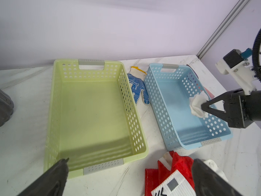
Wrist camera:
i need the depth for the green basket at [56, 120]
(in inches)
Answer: about 12.3 in
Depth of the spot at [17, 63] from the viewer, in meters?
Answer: about 0.422 m
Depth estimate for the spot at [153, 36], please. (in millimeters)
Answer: about 558 mm
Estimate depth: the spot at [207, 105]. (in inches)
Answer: about 12.3 in
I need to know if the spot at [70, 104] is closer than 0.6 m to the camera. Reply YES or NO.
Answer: YES
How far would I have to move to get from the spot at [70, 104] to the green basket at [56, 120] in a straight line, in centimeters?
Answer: about 7.6 cm
